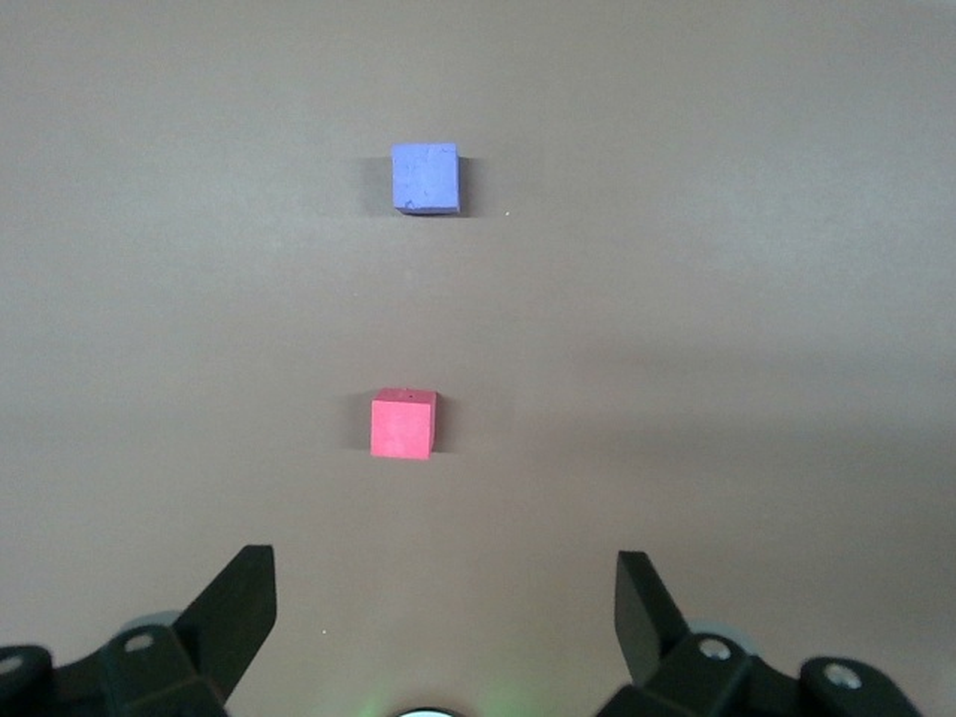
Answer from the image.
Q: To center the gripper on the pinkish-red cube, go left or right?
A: To reach the pinkish-red cube, the hand has to go left.
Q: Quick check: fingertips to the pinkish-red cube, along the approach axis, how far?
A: In the pointing direction, the distance still to close between the jaws and the pinkish-red cube is 42.1 cm.
